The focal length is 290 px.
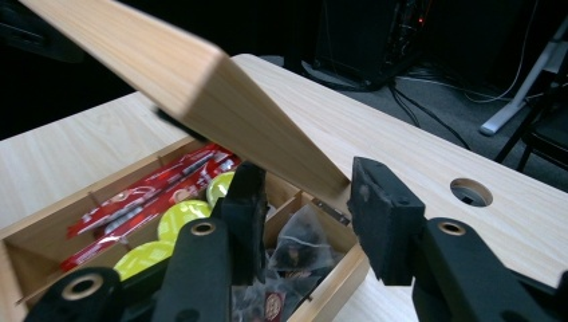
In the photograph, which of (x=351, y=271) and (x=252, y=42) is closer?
(x=351, y=271)

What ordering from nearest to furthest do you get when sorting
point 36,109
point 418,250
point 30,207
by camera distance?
1. point 418,250
2. point 30,207
3. point 36,109

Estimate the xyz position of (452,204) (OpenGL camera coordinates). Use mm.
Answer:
(209, -54, -358)

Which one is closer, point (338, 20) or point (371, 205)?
point (371, 205)

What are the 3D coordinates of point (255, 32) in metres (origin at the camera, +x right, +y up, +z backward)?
(-0.160, 0.724, -1.648)

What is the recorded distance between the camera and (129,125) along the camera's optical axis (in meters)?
0.477

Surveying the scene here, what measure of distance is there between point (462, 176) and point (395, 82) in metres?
1.642

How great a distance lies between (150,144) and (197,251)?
0.425 metres

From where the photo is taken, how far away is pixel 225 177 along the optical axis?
28.2cm

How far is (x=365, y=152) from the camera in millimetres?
430

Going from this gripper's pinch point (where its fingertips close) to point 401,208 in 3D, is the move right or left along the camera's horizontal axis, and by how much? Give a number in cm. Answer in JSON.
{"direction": "right", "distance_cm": 2.0}

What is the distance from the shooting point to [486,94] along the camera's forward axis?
1.800 m

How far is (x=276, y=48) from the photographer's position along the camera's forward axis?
1.803m

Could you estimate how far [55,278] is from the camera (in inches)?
10.59

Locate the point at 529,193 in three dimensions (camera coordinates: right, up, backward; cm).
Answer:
(31.9, -4.3, -37.3)

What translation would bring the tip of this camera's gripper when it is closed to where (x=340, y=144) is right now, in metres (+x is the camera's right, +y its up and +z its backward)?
(0.079, 0.032, -0.332)

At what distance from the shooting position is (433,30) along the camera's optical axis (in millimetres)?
1823

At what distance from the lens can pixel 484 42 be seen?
1.460m

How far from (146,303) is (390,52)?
1912 millimetres

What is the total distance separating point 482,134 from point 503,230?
4.718 ft

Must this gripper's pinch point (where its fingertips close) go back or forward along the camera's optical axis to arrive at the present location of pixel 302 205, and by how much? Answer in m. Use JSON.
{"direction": "forward", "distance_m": 0.161}

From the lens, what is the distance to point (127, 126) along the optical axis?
0.474 metres

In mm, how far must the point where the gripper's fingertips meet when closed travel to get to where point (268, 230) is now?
149

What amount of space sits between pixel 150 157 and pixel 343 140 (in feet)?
0.906

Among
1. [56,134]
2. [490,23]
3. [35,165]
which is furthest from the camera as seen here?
[490,23]

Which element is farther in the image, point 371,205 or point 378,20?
point 378,20

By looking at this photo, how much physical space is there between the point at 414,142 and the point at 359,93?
1443 millimetres
